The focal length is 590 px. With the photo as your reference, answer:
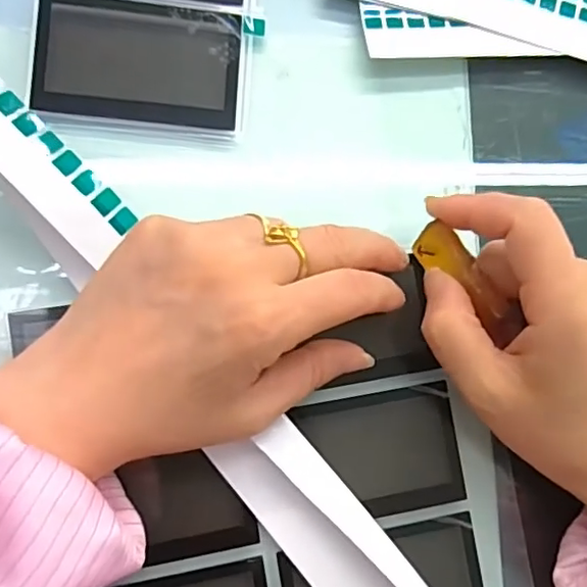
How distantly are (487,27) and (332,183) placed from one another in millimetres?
104

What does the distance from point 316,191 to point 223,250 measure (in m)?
0.08

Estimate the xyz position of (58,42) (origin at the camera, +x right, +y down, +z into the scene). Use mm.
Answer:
(-99, -106, 258)

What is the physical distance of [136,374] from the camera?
7.78 inches

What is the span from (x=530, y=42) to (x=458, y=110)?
0.153ft

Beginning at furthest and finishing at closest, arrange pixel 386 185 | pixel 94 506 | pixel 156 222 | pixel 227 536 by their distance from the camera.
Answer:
pixel 386 185
pixel 227 536
pixel 156 222
pixel 94 506

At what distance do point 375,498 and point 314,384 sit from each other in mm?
59

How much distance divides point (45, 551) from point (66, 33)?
208 millimetres

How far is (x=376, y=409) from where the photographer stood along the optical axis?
0.831 ft

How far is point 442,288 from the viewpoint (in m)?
0.24

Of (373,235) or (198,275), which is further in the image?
(373,235)

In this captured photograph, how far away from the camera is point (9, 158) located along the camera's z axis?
225 millimetres

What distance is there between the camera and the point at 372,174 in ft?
0.90

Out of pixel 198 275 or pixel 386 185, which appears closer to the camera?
pixel 198 275

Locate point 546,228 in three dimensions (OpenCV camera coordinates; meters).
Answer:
(0.089, -0.023, 0.208)

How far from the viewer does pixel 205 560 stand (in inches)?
9.34

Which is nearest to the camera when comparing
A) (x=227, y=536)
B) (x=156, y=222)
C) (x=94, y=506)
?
(x=94, y=506)

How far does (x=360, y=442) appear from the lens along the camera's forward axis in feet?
0.82

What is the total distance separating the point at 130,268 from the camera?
20.9 cm

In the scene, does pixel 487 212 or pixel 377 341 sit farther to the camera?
pixel 377 341

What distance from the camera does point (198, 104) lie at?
262mm

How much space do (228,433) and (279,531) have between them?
0.06m

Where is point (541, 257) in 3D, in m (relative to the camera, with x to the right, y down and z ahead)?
(0.086, -0.012, 0.205)
